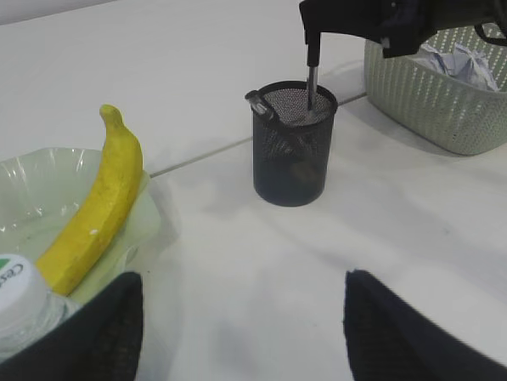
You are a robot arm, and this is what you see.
### do i go right to grab the banana located at (x=88, y=233)?
A) Yes
B) No
B

### Relative to my fingertips, how far to the side is the bottle located at (x=11, y=308)?
A) left 90 mm
B) right 90 mm
A

### Would the gripper still be short of the bottle located at (x=11, y=308) after advancing 76 mm in the direction it points?
A) No
B) Yes
A

### how about the bottle located at (x=11, y=308), up or down from the gripper's centerline in the gripper cam?
A) up
B) down
B

